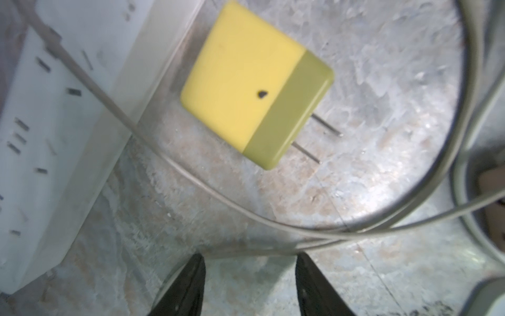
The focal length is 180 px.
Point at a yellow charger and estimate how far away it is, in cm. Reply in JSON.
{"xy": [246, 90], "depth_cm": 6.7}
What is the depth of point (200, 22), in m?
0.085
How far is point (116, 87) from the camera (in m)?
0.080
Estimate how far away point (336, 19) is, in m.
0.078
